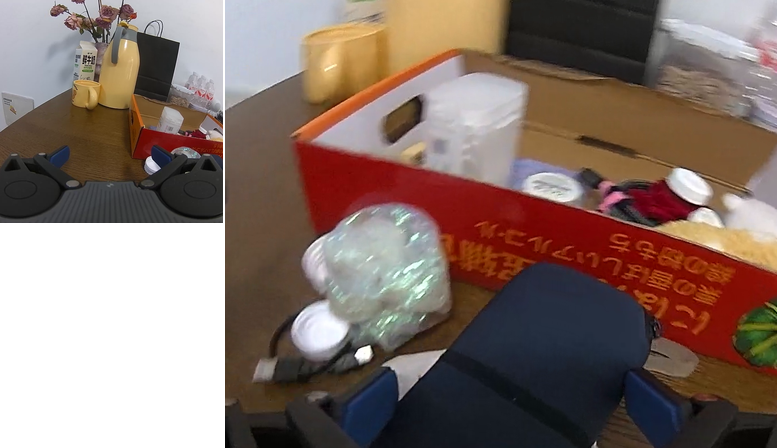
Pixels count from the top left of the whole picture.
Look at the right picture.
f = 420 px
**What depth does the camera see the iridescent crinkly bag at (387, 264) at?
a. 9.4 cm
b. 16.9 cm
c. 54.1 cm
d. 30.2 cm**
b. 16.9 cm

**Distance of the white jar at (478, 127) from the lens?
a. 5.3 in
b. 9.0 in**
b. 9.0 in

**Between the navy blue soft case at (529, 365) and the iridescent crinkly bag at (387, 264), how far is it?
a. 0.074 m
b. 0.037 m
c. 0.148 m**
a. 0.074 m

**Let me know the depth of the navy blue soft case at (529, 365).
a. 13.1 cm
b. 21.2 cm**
a. 13.1 cm

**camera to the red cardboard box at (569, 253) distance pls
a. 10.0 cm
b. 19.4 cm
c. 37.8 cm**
b. 19.4 cm

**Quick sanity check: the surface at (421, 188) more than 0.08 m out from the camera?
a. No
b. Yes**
b. Yes

